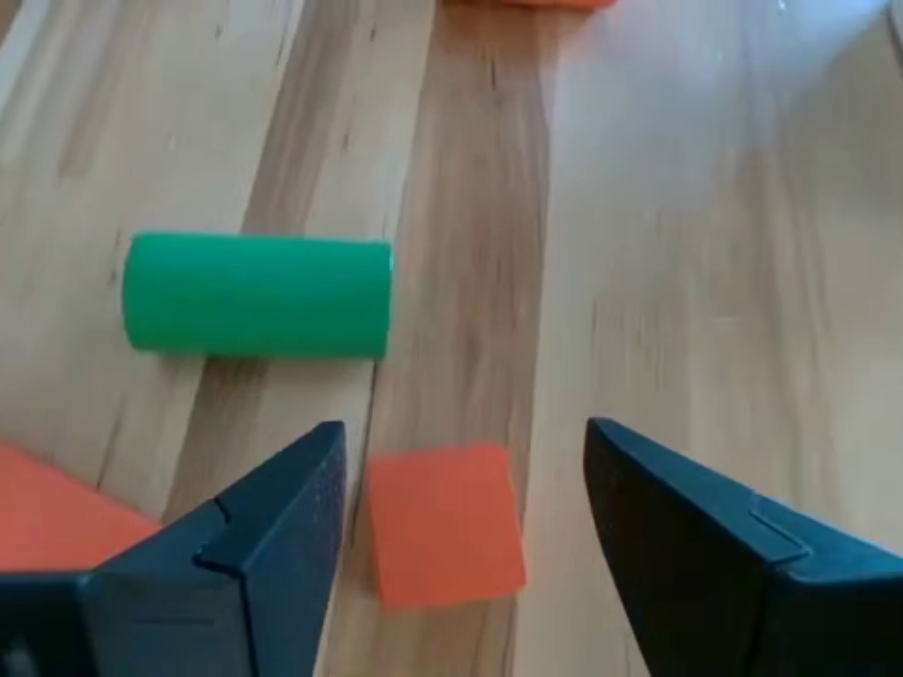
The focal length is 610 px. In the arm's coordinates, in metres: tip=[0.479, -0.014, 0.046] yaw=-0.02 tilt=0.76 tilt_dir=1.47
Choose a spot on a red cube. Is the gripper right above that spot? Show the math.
Red cube: at (446, 523)
Going straight down, the gripper lands at: (452, 470)
Gap right in the picture ≈ -0.001 m
Gap up in the picture ≈ -0.011 m
Picture right, in the arm's axes = (cos(yaw), sin(yaw)) = (cos(-0.02), sin(-0.02)) = (1.000, -0.020)
Picture up, in the arm's axes = (-sin(yaw), cos(yaw)) = (0.020, 1.000)
Move = gap right × picture right + gap up × picture up = -0.001 × (1.000, -0.020) + (-0.011) × (0.020, 1.000) = (-0.001, -0.011) m
Goal = tip + move = (0.479, -0.014) + (-0.001, -0.011) = (0.478, -0.025) m
Distance to move = √((-0.001)² + (-0.011)²) = 0.011 m
Lined up (within 0.02 m)? 0.011 < 0.02, so yes
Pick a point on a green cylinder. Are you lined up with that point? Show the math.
Green cylinder: at (256, 294)
Going straight down, the gripper lands at: (452, 470)
Gap right in the picture ≈ -0.045 m
Gap up in the picture ≈ 0.040 m
Picture right, in the arm's axes = (cos(yaw), sin(yaw)) = (cos(-0.02), sin(-0.02)) = (1.000, -0.020)
Picture up, in the arm's axes = (-sin(yaw), cos(yaw)) = (0.020, 1.000)
Move = gap right × picture right + gap up × picture up = -0.045 × (1.000, -0.020) + 0.040 × (0.020, 1.000) = (-0.044, 0.041) m
Goal = tip + move = (0.479, -0.014) + (-0.044, 0.041) = (0.435, 0.027) m
Distance to move = √((-0.044)² + 0.041²) = 0.060 m
Lined up (within 0.02 m)? 0.060 ≥ 0.02, so no
